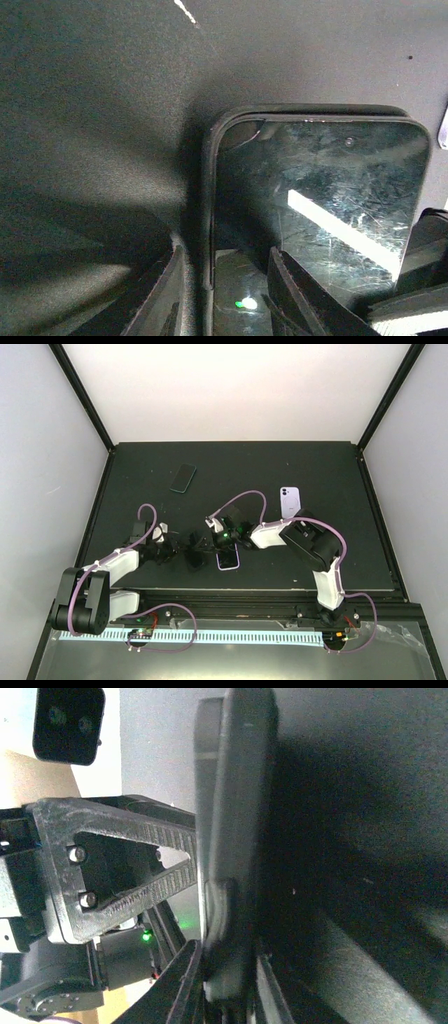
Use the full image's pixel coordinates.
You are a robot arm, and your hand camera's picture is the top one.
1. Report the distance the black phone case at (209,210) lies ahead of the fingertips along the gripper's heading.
0.3 inches
